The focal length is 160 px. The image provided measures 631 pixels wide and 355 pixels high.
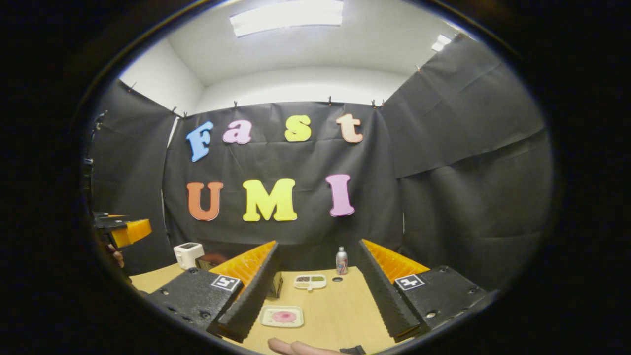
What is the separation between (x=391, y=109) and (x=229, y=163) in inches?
51.38

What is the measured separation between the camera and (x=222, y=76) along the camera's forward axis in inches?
55.77

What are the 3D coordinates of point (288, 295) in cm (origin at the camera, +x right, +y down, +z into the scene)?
(-13.1, 58.3, 52.5)

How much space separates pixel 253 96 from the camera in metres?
1.375

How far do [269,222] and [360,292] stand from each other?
687 millimetres

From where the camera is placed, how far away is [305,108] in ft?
3.750

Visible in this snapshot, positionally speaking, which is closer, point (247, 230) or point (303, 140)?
point (247, 230)

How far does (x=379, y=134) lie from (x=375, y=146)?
0.136 m

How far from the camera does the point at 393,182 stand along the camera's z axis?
1027 mm

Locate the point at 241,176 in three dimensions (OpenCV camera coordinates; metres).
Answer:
(-0.505, -0.030, 0.977)

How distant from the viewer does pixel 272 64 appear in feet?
4.898

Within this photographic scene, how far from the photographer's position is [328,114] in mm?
1150

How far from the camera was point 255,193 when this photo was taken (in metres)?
0.959

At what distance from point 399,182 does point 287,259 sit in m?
0.949

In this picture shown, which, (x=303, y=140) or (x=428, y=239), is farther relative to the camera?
(x=303, y=140)

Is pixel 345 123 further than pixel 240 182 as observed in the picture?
Yes

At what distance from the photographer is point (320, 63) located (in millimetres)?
1616
